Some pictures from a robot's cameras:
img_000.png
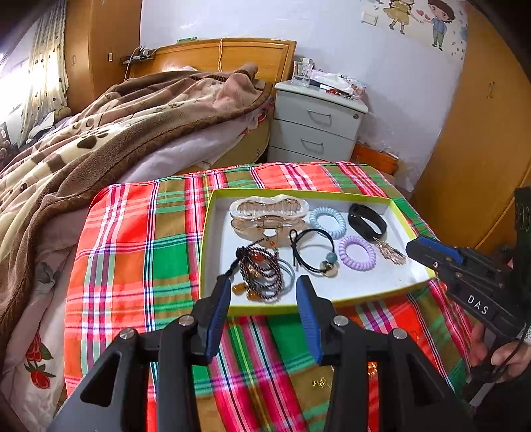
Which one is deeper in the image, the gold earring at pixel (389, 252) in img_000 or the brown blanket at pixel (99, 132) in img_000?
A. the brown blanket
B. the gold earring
A. the brown blanket
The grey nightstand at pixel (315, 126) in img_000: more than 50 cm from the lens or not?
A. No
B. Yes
B. Yes
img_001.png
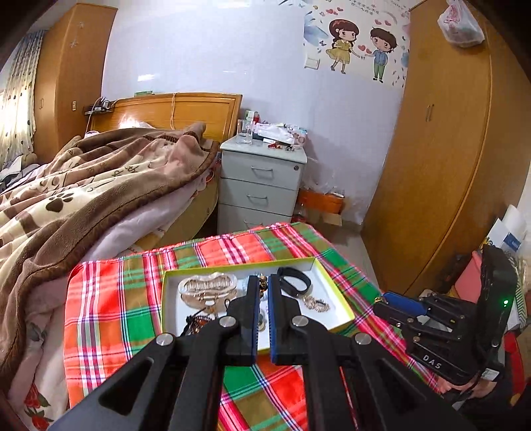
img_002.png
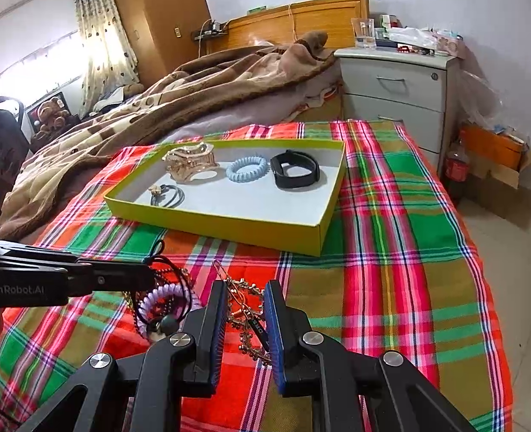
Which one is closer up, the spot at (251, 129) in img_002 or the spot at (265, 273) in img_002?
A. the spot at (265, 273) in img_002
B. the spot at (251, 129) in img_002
A. the spot at (265, 273) in img_002
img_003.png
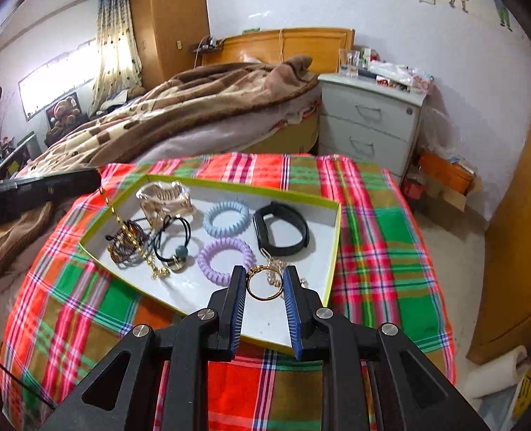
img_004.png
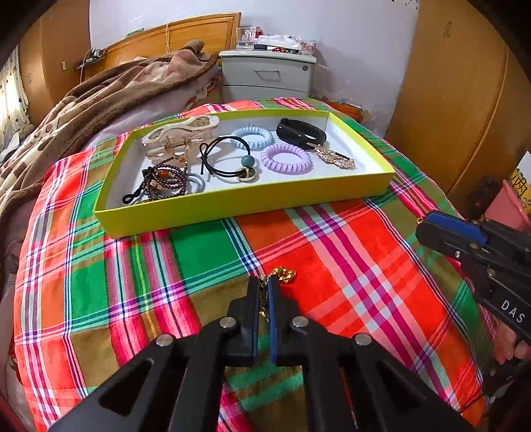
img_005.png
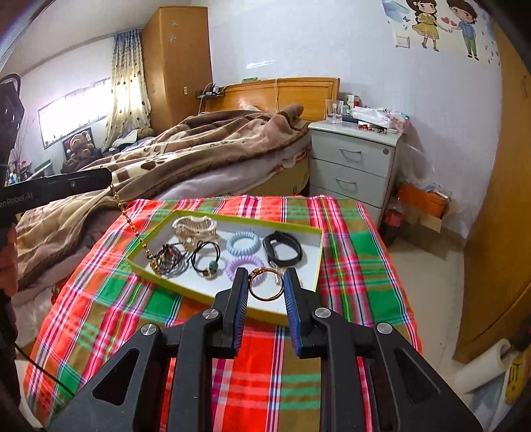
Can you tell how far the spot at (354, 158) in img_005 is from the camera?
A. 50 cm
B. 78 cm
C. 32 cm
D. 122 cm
B. 78 cm
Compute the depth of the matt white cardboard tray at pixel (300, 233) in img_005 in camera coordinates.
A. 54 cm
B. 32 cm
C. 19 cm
B. 32 cm
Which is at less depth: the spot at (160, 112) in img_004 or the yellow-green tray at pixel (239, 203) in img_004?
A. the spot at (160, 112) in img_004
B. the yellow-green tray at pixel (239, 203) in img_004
B. the yellow-green tray at pixel (239, 203) in img_004
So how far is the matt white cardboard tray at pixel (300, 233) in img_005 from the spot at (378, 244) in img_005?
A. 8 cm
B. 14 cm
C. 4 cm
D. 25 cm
B. 14 cm
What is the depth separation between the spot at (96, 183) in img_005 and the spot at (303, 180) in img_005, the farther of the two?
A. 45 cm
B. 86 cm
B. 86 cm
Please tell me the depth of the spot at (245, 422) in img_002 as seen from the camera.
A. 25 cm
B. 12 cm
B. 12 cm
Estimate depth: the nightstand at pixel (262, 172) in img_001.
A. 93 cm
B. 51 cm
A. 93 cm
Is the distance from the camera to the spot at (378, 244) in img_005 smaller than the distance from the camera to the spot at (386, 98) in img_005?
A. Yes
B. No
A. Yes
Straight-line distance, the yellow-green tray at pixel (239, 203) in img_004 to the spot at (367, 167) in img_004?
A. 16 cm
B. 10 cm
A. 16 cm
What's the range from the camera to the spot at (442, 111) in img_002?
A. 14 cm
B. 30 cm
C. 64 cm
C. 64 cm
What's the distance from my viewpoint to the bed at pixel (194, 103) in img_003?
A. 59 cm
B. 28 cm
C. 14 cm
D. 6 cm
A. 59 cm
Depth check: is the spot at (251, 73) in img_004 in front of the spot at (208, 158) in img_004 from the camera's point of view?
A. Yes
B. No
B. No
